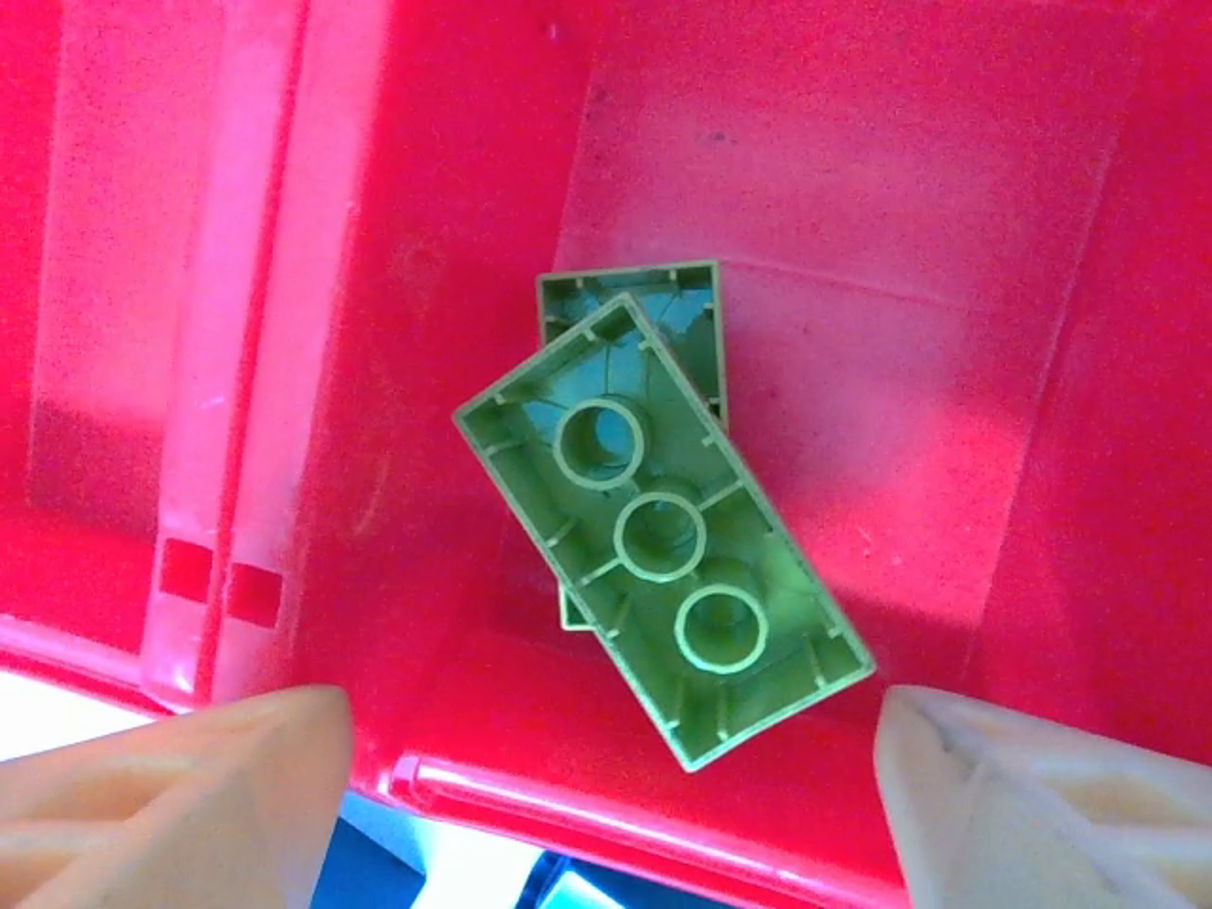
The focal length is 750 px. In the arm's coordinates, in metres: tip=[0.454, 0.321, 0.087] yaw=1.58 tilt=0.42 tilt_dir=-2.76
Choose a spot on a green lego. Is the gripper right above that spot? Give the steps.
Green lego: pixel (663, 531)
Going straight down, the gripper lands at: (629, 676)
Offset right in the picture ≈ 0.004 m
Offset up in the picture ≈ 0.020 m
Picture right, in the arm's axes = (cos(yaw), sin(yaw)) = (cos(1.58), sin(1.58)) = (-0.009, 1.000)
Picture up, in the arm's axes = (-sin(yaw), cos(yaw)) = (-1.000, -0.009)
Move = offset right × picture right + offset up × picture up = 0.004 × (-0.009, 1.000) + 0.020 × (-1.000, -0.009) = (-0.020, 0.004) m
Target = tip + move = (0.454, 0.321) + (-0.020, 0.004) = (0.434, 0.325) m
Distance to move = √((-0.020)² + 0.004²) = 0.02040 m
Lined up (within 0.02 m)? 0.02040 ≥ 0.02, so no
